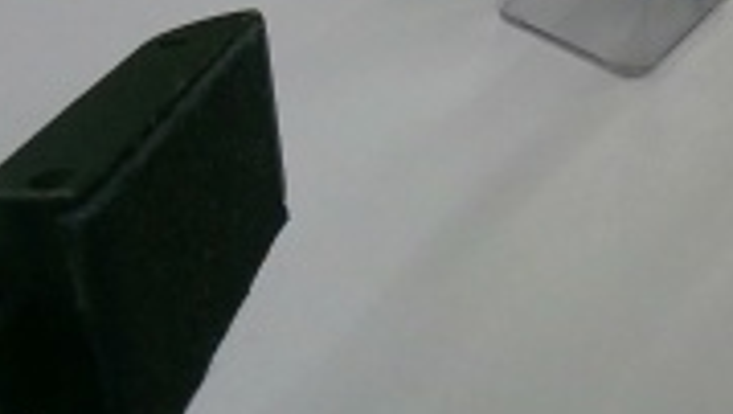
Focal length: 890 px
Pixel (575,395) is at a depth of 195 millimetres.
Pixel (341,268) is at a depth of 233 millimetres.
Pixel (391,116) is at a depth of 264 millimetres.
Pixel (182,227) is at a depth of 88 millimetres.
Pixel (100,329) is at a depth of 78 millimetres.
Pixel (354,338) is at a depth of 219 millimetres.
